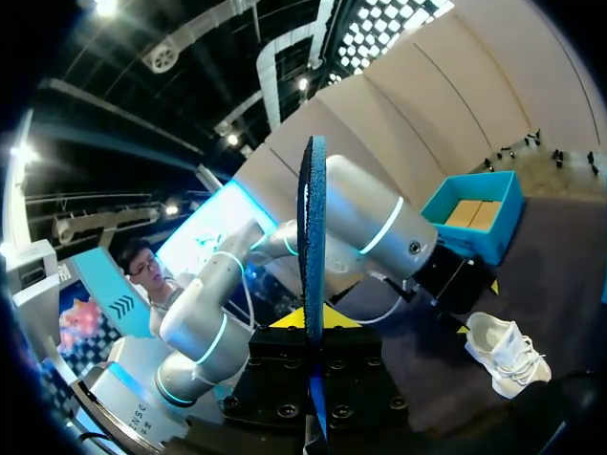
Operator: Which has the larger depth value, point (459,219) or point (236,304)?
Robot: point (236,304)
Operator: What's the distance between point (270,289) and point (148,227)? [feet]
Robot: roughly 18.3 ft
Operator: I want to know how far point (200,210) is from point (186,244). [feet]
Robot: roughly 1.1 ft
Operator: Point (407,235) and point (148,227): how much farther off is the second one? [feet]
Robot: roughly 16.1 ft
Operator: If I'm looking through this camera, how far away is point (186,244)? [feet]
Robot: roughly 5.2 ft
